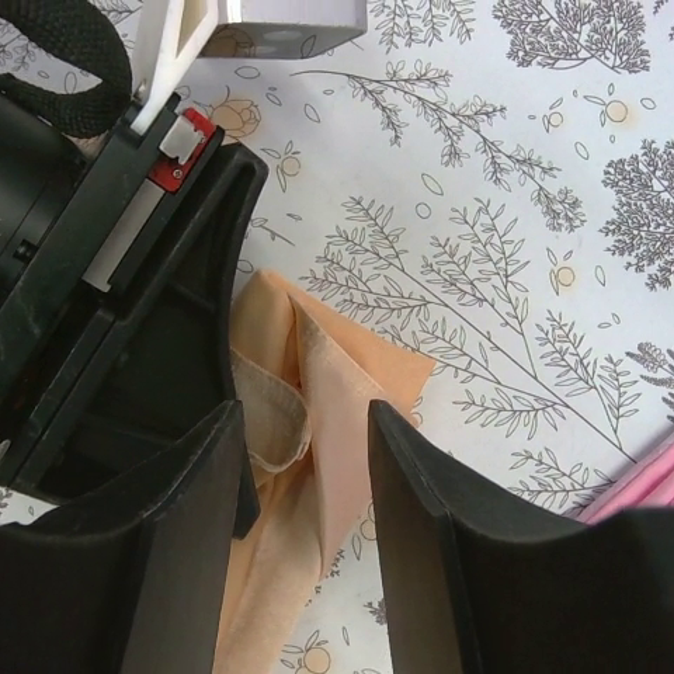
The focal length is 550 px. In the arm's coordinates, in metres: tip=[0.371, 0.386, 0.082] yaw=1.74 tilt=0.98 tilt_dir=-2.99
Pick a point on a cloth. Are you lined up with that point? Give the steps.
Cloth: at (311, 368)
Going straight down, the gripper lands at: (303, 412)
Gap right in the image ~ 0.003 m
Gap up in the image ~ 0.015 m
Image right, in the arm's axes = (cos(yaw), sin(yaw)) = (cos(1.74), sin(1.74)) = (-0.168, 0.986)
Image up, in the arm's axes = (-sin(yaw), cos(yaw)) = (-0.986, -0.168)
Move = gap right * image right + gap up * image up = 0.003 * (-0.168, 0.986) + 0.015 * (-0.986, -0.168) = (-0.015, 0.000) m
Goal = tip + move = (0.371, 0.386) + (-0.015, 0.000) = (0.356, 0.386) m
Distance to move = sqrt((-0.015)**2 + 0.000**2) = 0.015 m
Lined up (within 0.02 m)? 0.015 < 0.02, so yes
